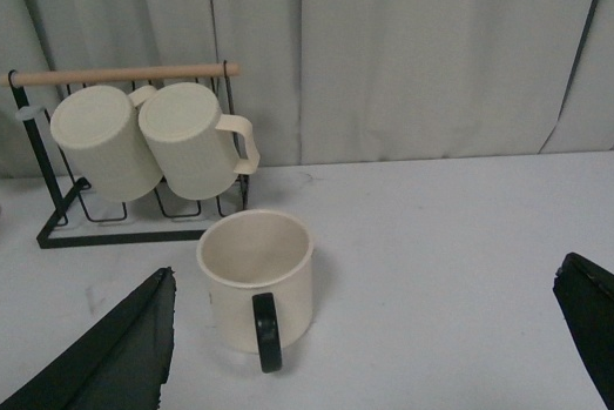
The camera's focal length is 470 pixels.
longest dimension the cup near 255,253
I need it in centimeters. A rough figure will do. Number only.
12
Quick one: is the cup near 255,253 under 6 centimetres wide?
no
